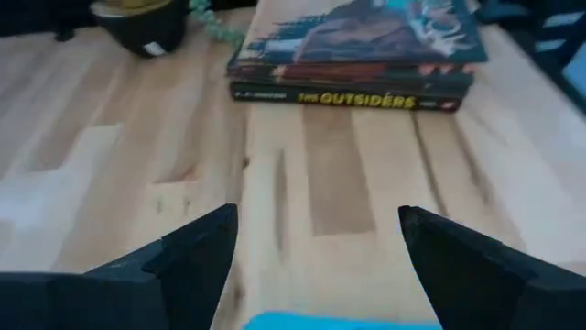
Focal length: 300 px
1. how far away is the point at (13,106) from the camera in this shot
Measure in inches.
13.3
2. For this image, is the camera closer to the point at (530,205) or not, when compared with the point at (253,118)? Reply YES or NO.
YES
3. Compute the depth of the point at (59,226) in camera coordinates. Measure in inches.
9.1
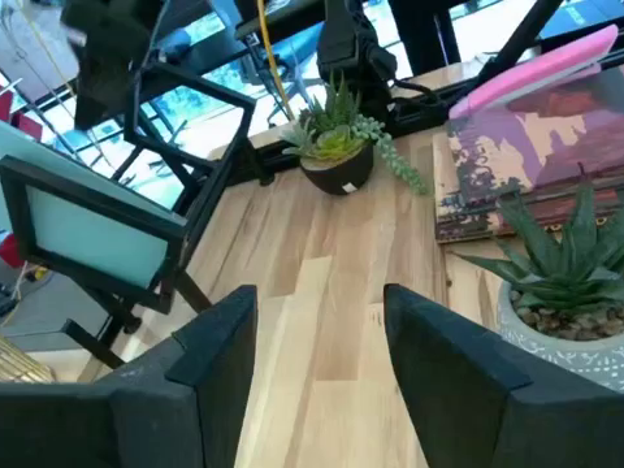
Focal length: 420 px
4. how far away is the point at (603,239) from the camera in this shot
Measure in inches.
10.7
5. For this image, is the camera closer to the point at (64,141) or not, when compared with the point at (566,333)? Reply YES or NO.
NO
6. Compute the depth of the point at (232,341) in camera coordinates. Measure in inches.
3.2
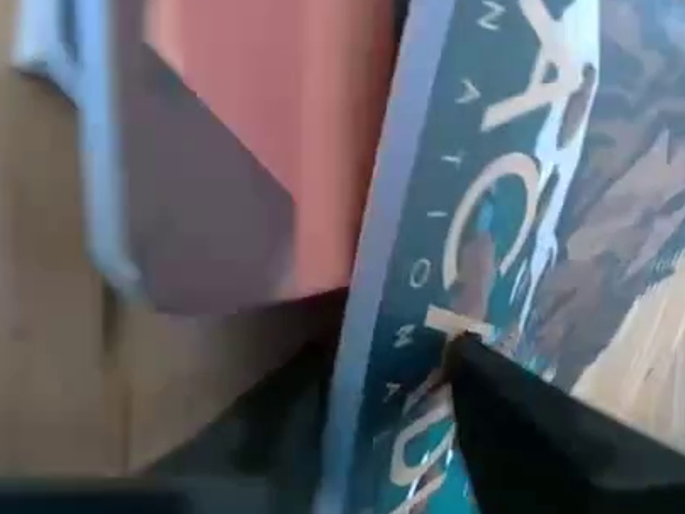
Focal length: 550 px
7. how far away is the point at (465,333) from the camera in this shot
Measure in inches.
4.0
8. For this image, is the camera closer to the point at (384,380) or not, when compared with the point at (550,484)? Reply YES or NO.
NO
9. Compute the depth of the point at (73,119) in camera coordinates. Measure in inches.
3.2
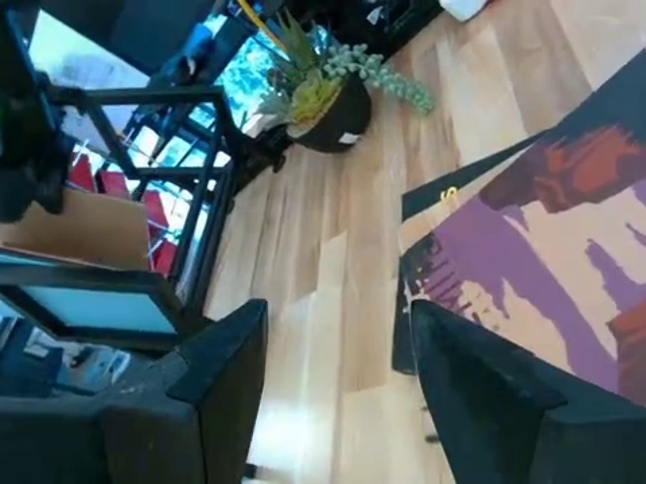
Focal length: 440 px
10. how far away is the point at (338,167) from the camera in this shot
Measure in inches.
20.2
11. For this image, is the camera closer to the point at (444,425) or not, when compared with the point at (290,132)? Reply YES or NO.
YES
12. Compute the depth of the point at (8,244) in camera coordinates. Measure in inches.
15.1
